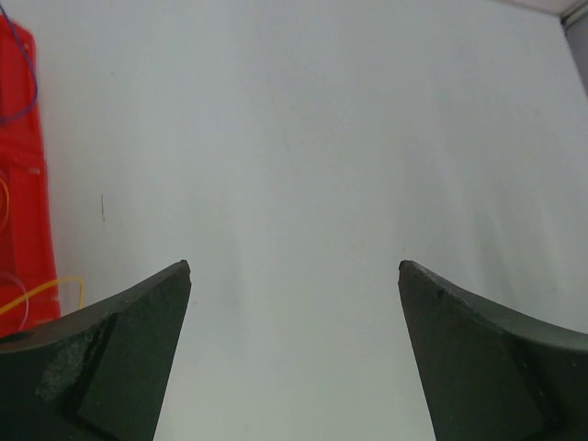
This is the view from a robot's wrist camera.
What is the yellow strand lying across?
The yellow strand lies across the edge of the red tray-like object.

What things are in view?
A red tray-like object, some thin cord-like strands including a yellow one, a pale flat surface and two dark gripper fingers.

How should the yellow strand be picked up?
Pinch it gently and lift slowly, so it doesn't snag on anything nearby.

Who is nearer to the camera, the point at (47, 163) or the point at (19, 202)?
the point at (19, 202)

